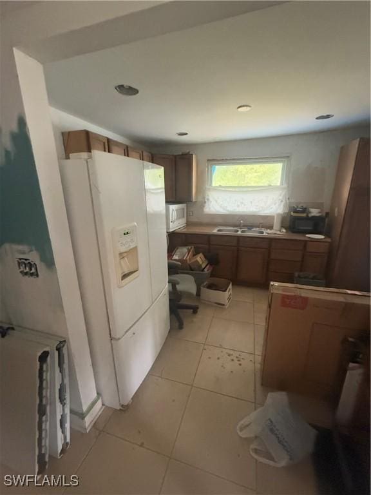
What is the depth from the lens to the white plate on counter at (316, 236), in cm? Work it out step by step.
Opposite edges: (305, 235), (324, 237)
True size across the view ≈ 26.5 cm
Size in pixels = √((324 − 305)² + (237 − 235)²) = 19 px
Focal length ≈ 200 px
Distance from the camera = focal length × true size / size in pixels = 200 × 26.5 / 19 = 278.9 cm
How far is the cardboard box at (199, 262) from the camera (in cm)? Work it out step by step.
Opposite edges: (190, 268), (205, 258)
True size across the view ≈ 25.0 cm
Size in pixels = √((205 − 190)² + (268 − 258)²) = 18 px
Distance from the camera = focal length × true size / size in pixels = 200 × 25.0 / 18 = 277.8 cm
